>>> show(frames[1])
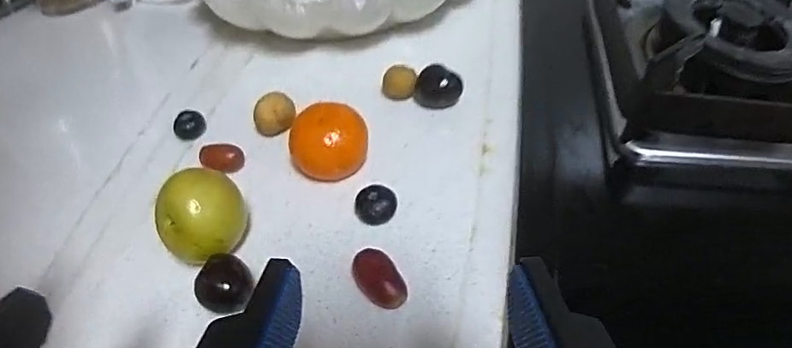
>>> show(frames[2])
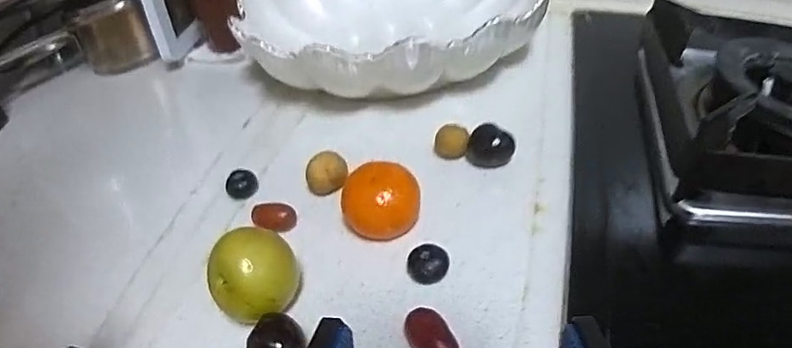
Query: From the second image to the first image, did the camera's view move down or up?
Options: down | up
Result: down
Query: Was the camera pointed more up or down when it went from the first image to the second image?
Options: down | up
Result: up
